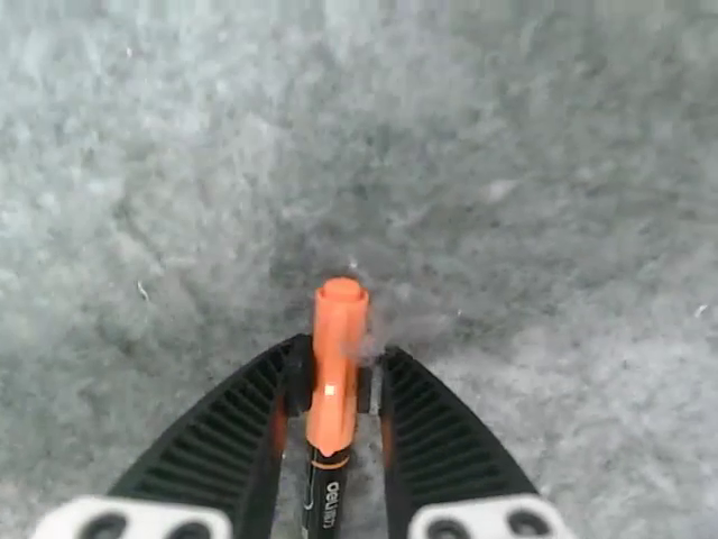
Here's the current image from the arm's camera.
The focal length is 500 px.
Identify whichever of pixel (18, 409) and the orange cap seen at (334, 338) lies farther from the camera.
pixel (18, 409)
What's the camera's distance to pixel (330, 490)? [millimeters]
123
How far away from the viewer does pixel (677, 404) sit? [millimeters]
118
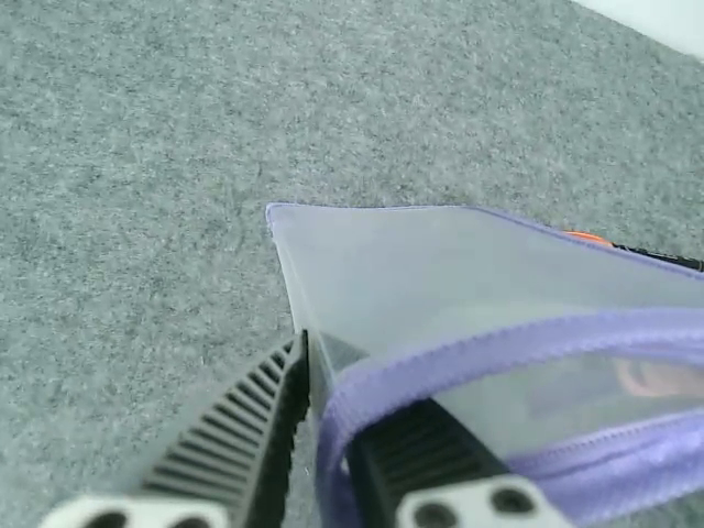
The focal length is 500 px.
Identify whichever of pixel (50, 430) and pixel (422, 100) lies farther from the camera.
pixel (422, 100)
What's the camera's distance to pixel (187, 391)? [millimeters]
253
How far away from the viewer does pixel (226, 352) sit? [millimeters]
263
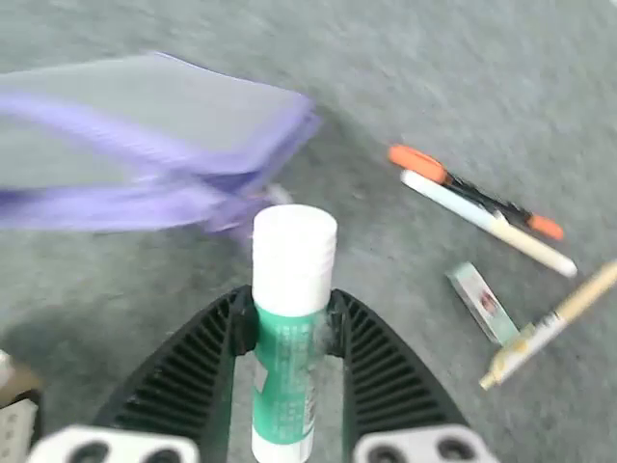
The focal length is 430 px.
Identify whichever of the tan pencil seen at (554, 323) and the glue stick seen at (294, 253) lies farther from the camera.
tan pencil
What's the camera's distance to pixel (346, 25)? [millimeters]
337
How far away from the viewer does the small green block seen at (482, 304) sit? [millimeters]
302
